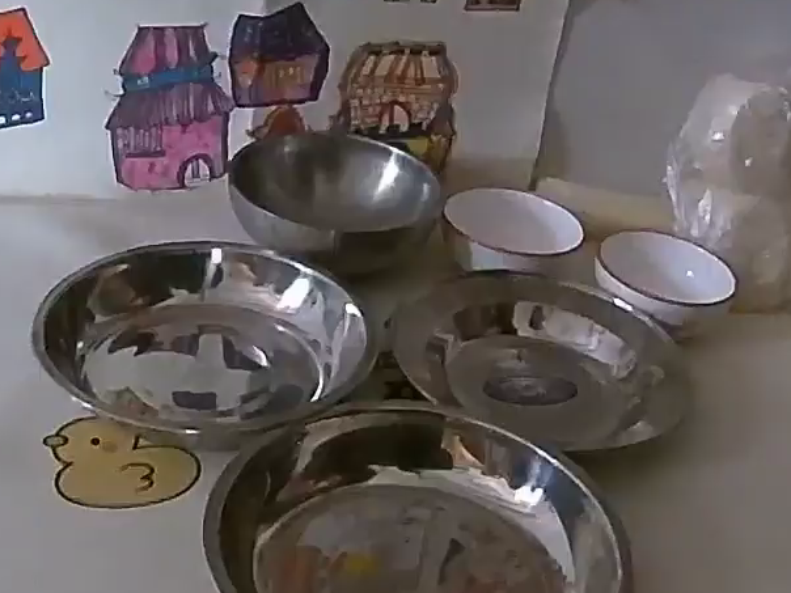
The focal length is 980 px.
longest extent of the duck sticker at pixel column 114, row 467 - 6.8 cm.
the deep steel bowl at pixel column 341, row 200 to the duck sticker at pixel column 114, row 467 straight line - 24.6 cm.
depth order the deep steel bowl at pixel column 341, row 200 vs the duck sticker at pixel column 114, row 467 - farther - The deep steel bowl.
